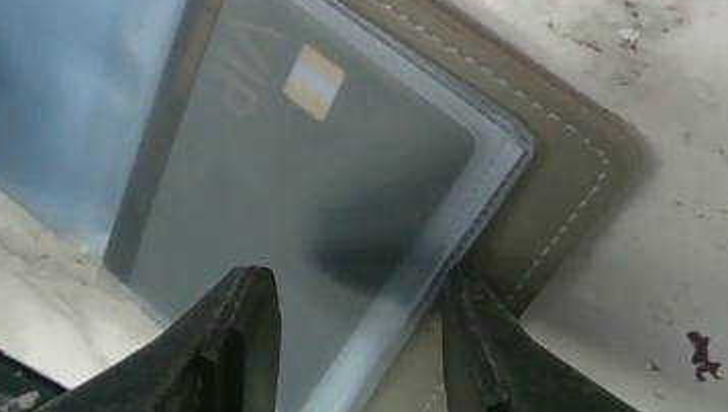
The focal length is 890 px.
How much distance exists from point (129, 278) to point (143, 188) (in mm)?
26

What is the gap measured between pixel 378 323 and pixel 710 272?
0.203 feet

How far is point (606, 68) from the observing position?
0.125 meters

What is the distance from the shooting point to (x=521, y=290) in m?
0.149

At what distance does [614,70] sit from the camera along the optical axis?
0.125 m

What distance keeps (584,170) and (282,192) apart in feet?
0.188

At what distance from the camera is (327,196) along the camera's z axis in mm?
159

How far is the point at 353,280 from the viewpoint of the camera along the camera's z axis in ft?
0.539

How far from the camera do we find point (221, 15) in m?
0.155

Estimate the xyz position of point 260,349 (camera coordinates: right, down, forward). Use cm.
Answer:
(-1.4, 2.0, 12.5)

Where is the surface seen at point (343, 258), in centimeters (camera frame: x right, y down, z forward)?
(-0.4, 0.9, 16.3)

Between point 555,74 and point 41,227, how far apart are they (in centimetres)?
14.5

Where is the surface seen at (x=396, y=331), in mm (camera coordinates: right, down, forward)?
(6, 23, 166)

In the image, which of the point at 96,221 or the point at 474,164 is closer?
the point at 474,164

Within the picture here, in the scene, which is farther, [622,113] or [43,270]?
[43,270]

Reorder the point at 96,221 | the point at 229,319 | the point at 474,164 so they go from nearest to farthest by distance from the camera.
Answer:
the point at 229,319 → the point at 474,164 → the point at 96,221

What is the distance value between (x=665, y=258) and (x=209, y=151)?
0.280 feet

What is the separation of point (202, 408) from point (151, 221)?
9.7cm

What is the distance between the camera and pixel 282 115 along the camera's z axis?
15.6cm

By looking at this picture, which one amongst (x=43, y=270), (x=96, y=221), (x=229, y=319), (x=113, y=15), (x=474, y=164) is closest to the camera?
(x=229, y=319)

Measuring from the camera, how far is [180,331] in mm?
114

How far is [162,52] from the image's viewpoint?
0.164 m
